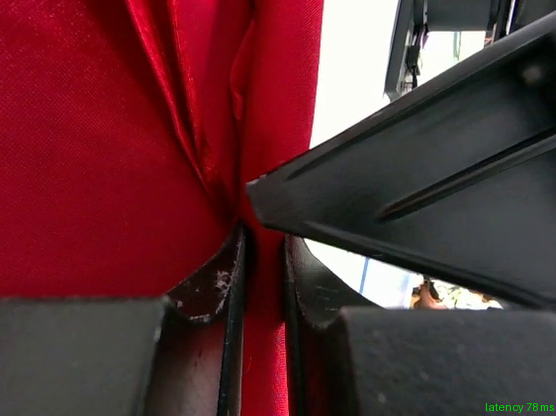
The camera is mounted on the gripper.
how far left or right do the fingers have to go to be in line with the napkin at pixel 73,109 Left 4.4 cm.
